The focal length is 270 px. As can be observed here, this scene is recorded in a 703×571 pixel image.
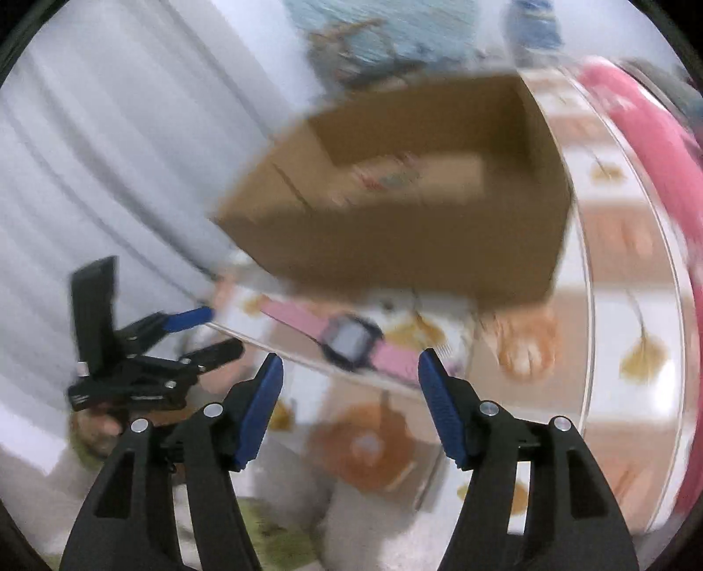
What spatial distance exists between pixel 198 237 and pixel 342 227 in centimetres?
130.9

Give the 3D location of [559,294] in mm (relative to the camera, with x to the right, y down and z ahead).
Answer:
(164, 4, 163)

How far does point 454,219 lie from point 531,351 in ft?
0.36

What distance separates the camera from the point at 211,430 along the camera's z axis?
2.52 inches

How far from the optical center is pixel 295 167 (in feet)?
1.05

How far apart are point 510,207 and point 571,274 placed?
0.369ft

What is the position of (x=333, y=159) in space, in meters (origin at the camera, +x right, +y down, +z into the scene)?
(-0.025, -0.208, 0.393)

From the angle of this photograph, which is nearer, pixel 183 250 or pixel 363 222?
pixel 363 222

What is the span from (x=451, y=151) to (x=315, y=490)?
0.40 meters

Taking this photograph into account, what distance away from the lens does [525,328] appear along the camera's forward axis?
0.17 meters

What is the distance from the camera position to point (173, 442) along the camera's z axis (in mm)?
60

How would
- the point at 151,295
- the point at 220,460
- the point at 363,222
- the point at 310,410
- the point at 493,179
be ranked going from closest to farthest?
the point at 220,460, the point at 363,222, the point at 310,410, the point at 493,179, the point at 151,295

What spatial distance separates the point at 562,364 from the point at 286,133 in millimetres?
377

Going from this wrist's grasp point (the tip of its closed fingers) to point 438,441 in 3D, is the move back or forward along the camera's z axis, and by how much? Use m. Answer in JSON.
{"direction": "forward", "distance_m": 0.024}

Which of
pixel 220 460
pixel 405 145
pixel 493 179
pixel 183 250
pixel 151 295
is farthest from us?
pixel 183 250

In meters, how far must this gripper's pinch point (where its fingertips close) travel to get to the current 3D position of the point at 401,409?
0.08

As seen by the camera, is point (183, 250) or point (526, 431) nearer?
point (526, 431)

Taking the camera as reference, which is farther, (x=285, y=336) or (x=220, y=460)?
(x=285, y=336)

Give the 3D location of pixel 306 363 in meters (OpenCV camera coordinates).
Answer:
(-0.038, 0.066, 0.233)

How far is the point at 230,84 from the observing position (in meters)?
1.20

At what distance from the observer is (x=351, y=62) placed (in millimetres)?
1306

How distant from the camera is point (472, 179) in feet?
0.88

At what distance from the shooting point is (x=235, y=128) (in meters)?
1.31

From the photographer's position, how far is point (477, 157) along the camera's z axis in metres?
0.28

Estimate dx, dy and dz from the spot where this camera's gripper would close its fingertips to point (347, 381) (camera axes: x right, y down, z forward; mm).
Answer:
(-2, 37, 79)

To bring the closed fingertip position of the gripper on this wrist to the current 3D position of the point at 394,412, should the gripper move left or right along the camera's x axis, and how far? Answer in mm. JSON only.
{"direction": "right", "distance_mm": 31}

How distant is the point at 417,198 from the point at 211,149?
4.915 ft
